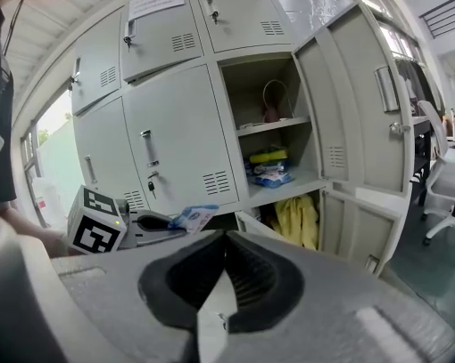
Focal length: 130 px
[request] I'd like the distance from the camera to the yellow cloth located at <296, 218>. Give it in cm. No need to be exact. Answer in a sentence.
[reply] The camera is 52 centimeters from the yellow cloth located at <296, 218>.
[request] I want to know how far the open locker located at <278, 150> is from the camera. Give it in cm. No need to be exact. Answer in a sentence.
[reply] That's 61 centimeters.
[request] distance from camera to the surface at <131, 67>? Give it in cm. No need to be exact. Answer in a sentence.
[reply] The surface at <131, 67> sits about 27 centimeters away.
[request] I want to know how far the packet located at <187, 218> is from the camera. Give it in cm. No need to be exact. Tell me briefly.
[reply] About 24 centimeters from the camera.
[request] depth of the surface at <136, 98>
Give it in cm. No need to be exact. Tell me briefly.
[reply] 32 centimeters.
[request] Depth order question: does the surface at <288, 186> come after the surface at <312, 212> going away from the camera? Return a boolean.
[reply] false
